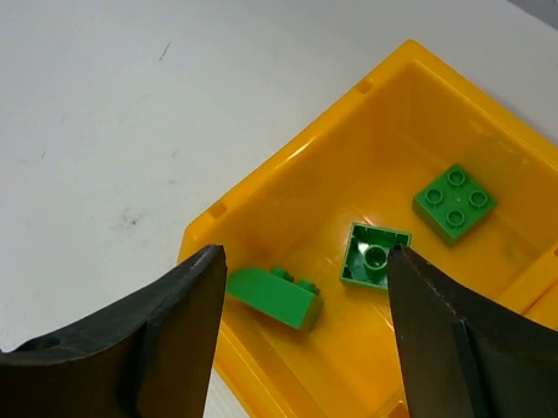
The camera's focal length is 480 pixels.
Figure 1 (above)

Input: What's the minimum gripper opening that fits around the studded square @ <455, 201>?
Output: About 34 mm
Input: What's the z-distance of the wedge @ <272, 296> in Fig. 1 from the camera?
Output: About 239 mm
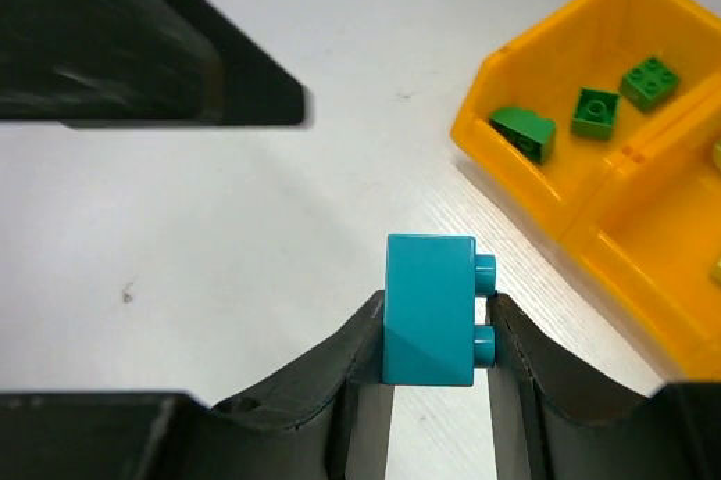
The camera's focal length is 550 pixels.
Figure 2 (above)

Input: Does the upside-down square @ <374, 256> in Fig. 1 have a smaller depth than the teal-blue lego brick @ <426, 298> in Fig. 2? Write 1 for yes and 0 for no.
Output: 0
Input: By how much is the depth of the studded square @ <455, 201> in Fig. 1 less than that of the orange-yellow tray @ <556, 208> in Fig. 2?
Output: 106 mm
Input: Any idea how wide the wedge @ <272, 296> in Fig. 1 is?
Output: About 25 mm
